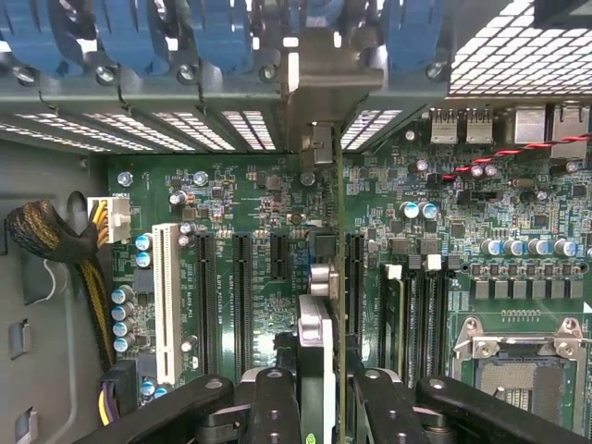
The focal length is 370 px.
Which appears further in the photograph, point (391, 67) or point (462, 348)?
point (462, 348)

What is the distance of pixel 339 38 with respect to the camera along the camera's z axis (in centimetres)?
8.8

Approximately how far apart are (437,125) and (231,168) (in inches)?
4.31

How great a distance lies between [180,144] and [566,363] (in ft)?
0.788

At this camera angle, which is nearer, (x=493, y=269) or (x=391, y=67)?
(x=391, y=67)

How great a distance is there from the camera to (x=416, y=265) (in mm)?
184

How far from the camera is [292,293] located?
0.205 meters

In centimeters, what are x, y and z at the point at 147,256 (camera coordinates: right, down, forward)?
(-8.0, 1.6, 19.6)

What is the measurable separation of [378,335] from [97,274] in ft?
0.509

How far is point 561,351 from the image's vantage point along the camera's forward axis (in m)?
0.200

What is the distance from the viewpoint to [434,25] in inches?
2.98

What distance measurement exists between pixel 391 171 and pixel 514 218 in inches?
2.91

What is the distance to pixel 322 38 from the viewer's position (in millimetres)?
88

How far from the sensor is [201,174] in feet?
0.657

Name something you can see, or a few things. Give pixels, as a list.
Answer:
- gpu [317,342]

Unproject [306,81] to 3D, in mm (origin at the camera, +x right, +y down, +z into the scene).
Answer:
(3, -36, 89)

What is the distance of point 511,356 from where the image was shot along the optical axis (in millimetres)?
204
